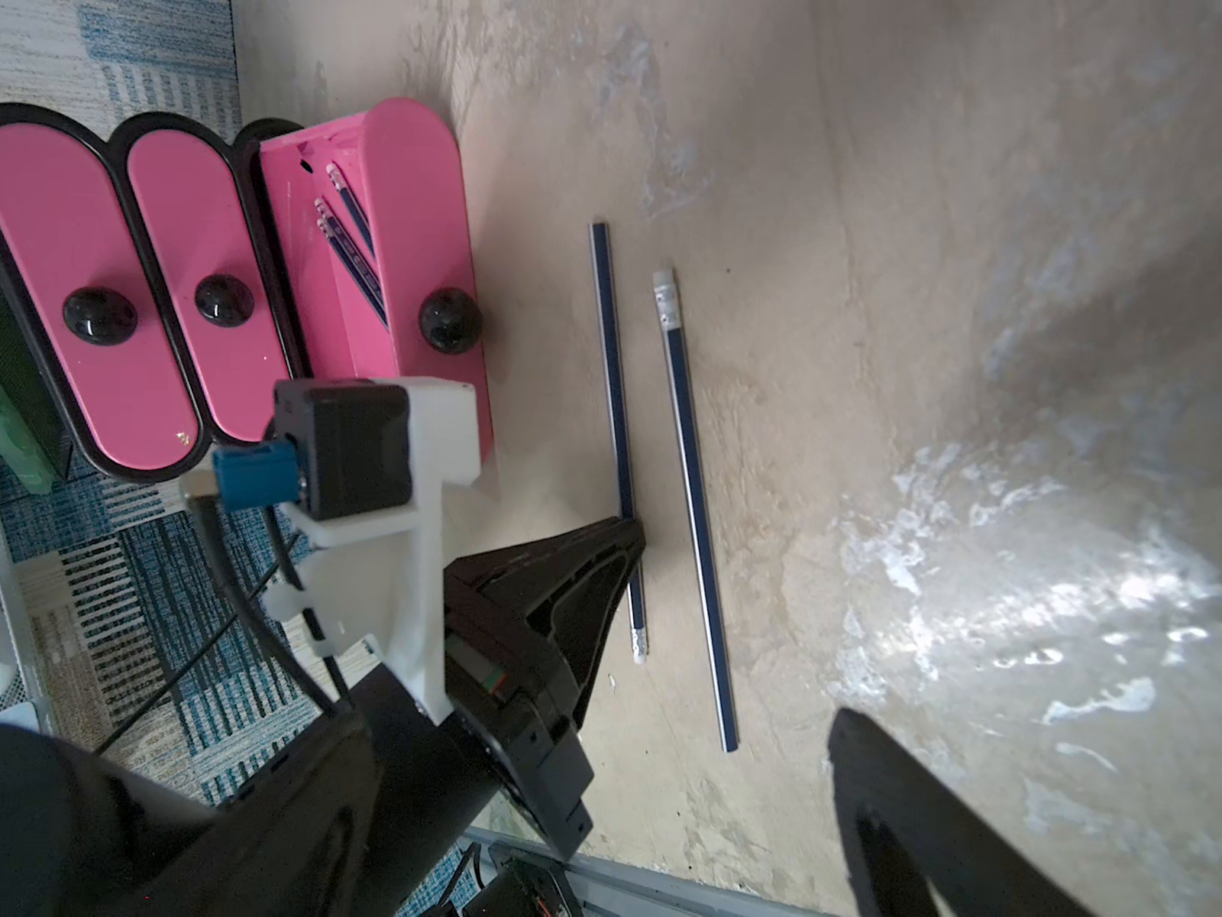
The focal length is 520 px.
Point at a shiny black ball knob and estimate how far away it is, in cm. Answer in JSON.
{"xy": [101, 316], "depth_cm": 28.7}
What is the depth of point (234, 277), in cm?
33.8
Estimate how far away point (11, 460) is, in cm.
56.4
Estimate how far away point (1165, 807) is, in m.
0.120
